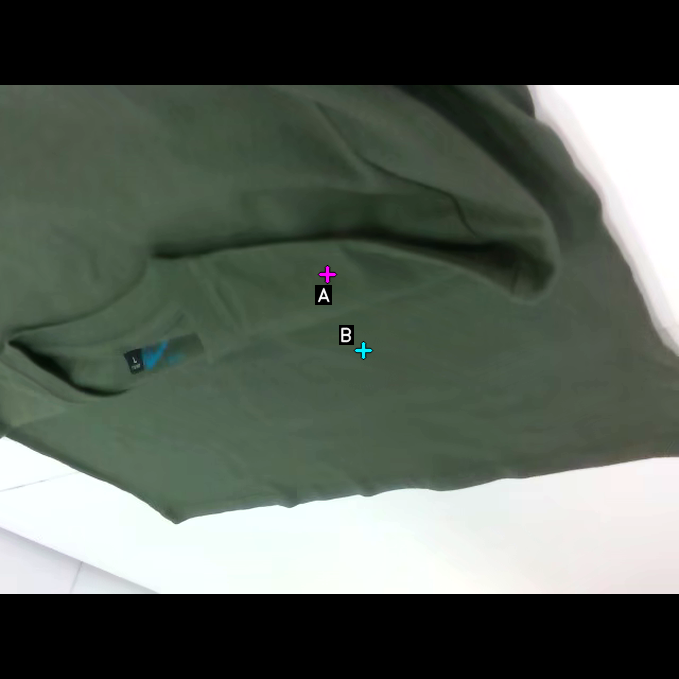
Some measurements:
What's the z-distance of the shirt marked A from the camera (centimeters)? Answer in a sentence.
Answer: I'd say 33.2cm.
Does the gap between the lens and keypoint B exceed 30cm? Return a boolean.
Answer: true
